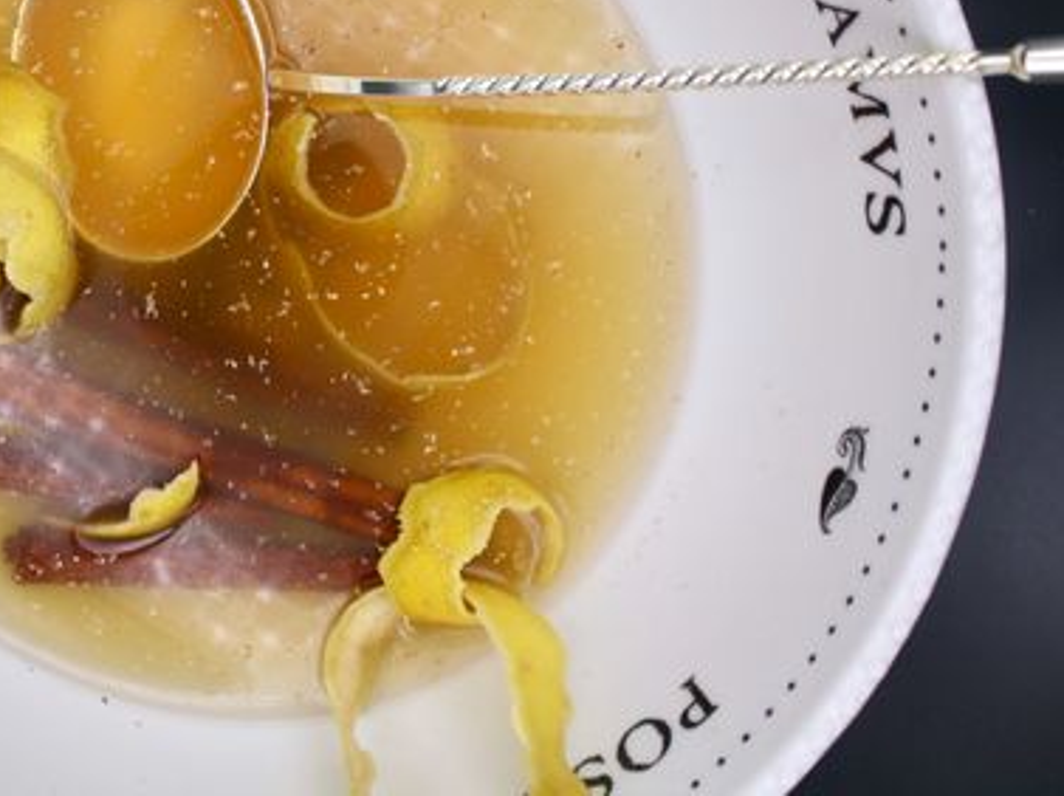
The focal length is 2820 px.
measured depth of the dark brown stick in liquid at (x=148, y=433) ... 455 mm
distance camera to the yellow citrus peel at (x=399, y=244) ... 460 mm
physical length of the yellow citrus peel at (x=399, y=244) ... 53 mm
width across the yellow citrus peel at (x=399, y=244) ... 35 mm
